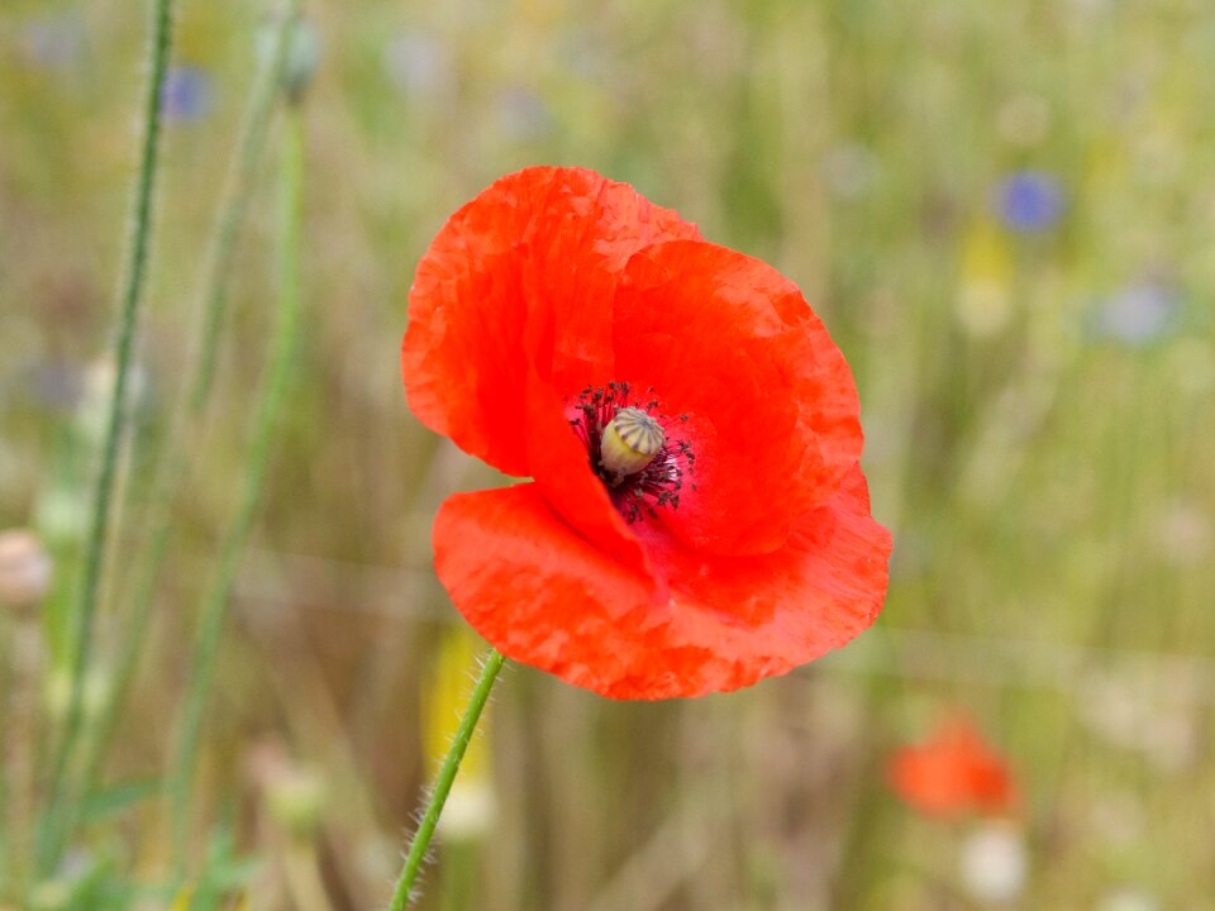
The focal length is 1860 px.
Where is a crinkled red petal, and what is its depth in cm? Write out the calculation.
Pixel: (643, 625)
Edges: (442, 580), (878, 602)
Apparent size = sqrt((878 - 442)^2 + (602 - 580)^2) = 437 px
True size ≈ 5.1 cm
Depth = focal length * true size / apparent size = 1860 * 5.1 / 437 = 21.7 cm
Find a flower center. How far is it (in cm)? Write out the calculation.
Pixel: (632, 449)
Edges: (587, 386), (671, 508)
Apparent size = sqrt((671 - 587)^2 + (508 - 386)^2) = 148 px
True size ≈ 2.0 cm
Depth = focal length * true size / apparent size = 1860 * 2.0 / 148 = 25.1 cm
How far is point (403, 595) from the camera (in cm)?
57.0
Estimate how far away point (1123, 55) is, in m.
0.674
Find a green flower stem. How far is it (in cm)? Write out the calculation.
Pixel: (248, 487)
Edges: (179, 873), (299, 114)
Apparent size = sqrt((299 - 179)^2 + (873 - 114)^2) = 768 px
True size ≈ 13.1 cm
Depth = focal length * true size / apparent size = 1860 * 13.1 / 768 = 31.7 cm
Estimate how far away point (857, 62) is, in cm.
66.4
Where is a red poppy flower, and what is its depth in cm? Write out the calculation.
Pixel: (638, 444)
Edges: (482, 194), (782, 672)
Apparent size = sqrt((782 - 482)^2 + (672 - 194)^2) = 564 px
True size ≈ 7.3 cm
Depth = focal length * true size / apparent size = 1860 * 7.3 / 564 = 24.1 cm
